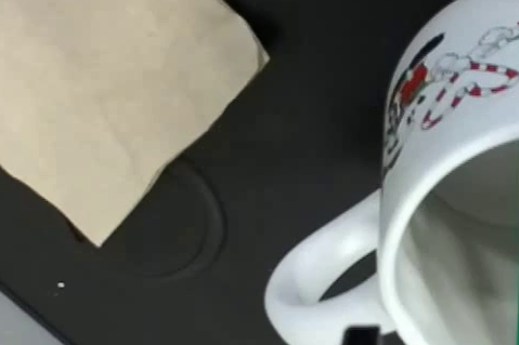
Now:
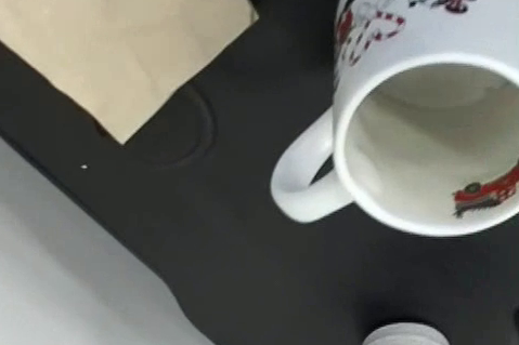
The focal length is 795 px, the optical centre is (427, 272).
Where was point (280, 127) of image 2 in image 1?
[312, 219]
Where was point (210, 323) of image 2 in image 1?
out of view
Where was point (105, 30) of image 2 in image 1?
[69, 93]
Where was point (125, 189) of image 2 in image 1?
[116, 315]
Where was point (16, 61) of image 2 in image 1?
out of view
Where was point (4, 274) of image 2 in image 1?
out of view
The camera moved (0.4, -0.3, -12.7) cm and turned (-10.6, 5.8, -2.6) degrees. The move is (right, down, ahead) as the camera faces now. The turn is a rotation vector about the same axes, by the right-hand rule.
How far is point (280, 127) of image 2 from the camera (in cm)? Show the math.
Same point in image 1: (312, 219)
Lens distortion: small
Corrected for the turn = (312, 219) rotated by (10.6, -5.8, 2.6) degrees = (229, 58)
Disparity in y = 58 - 127 = -69 px
Pixels from centre = 58 - 272 = -214 px
Depth = (focal length * move down - pixels from centre * move ahead) / disparity = (795 * (-0.3) - (-214) * (-12.7)) / (-69) = (-238.5 - 2717.8) / (-69) = -2956.3 / (-69) = 42.8 cm
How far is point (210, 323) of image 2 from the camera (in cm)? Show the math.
Same point in image 1: out of view, so can't triangulate
Depth ≈ 54.7 cm
